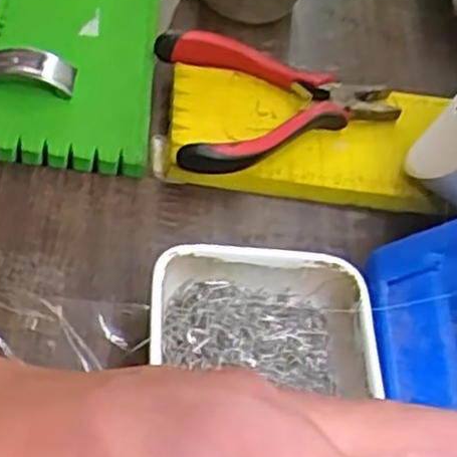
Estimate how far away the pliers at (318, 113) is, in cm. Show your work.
Edges: (176, 152), (400, 108)
Real size across the view ≈ 10.6 cm
Size in the image = √((400 - 176)² + (152 - 108)²) = 228 px
Focal length ≈ 730 px
Distance = focal length · real size / size in the image = 730 · 10.6 / 228 = 33.9 cm
